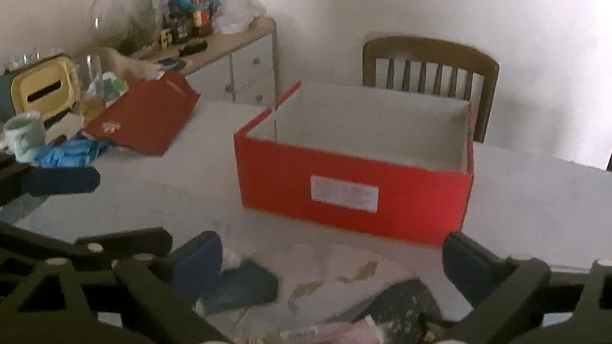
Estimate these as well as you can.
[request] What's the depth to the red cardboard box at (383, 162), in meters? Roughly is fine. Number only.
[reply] 0.42
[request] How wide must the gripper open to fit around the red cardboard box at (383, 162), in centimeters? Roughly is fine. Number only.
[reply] 28
